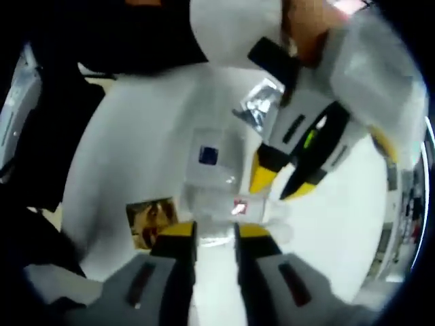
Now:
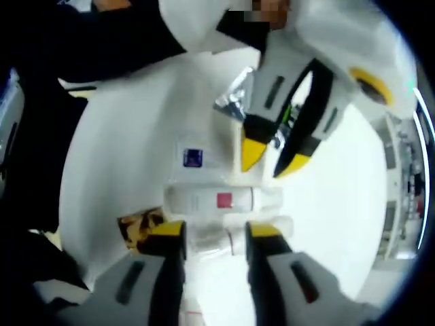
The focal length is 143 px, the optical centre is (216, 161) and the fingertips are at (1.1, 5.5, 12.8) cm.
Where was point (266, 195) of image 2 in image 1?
[275, 207]
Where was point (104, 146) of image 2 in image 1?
[122, 134]
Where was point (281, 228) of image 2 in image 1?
[274, 232]
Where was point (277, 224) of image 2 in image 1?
[272, 228]
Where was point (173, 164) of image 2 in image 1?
[190, 159]
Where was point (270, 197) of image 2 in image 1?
[279, 209]
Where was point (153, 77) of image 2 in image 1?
[178, 76]
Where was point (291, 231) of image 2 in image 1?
[289, 238]
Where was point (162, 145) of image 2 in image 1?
[182, 140]
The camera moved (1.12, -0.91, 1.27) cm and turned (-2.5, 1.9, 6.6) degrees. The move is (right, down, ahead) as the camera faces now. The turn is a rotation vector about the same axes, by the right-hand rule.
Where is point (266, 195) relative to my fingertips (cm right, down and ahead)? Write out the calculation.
Same point in image 1: (275, 207)
Lens distortion: small
Corrected for the turn = (275, 207) rotated by (2.5, -1.9, -6.6) degrees = (273, 193)
Disparity in x = 273 - 266 = 7 px, too small to triangulate
Estimated depth: about 15.3 cm
Right of the camera: about 5.8 cm
Down from the camera: about 4.0 cm
Offset = (right, down, depth) - fingertips = (5.8, 4.0, 15.3) - (1.1, 5.5, 12.8) = (4.7, -1.5, 2.5) cm
If I closed now, would that point be between the fingertips? no
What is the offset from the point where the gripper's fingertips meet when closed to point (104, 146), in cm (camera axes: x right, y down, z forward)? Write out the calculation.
Same point in image 1: (122, 134)
Lens distortion: too large to triangulate
Estimated depth: about 14.5 cm
Right of the camera: about -14.8 cm
Down from the camera: about -2.0 cm
Offset = (right, down, depth) - fingertips = (-14.8, -2.0, 14.5) - (1.1, 5.5, 12.8) = (-15.9, -7.5, 1.7) cm
If I closed now, would that point be between the fingertips? no
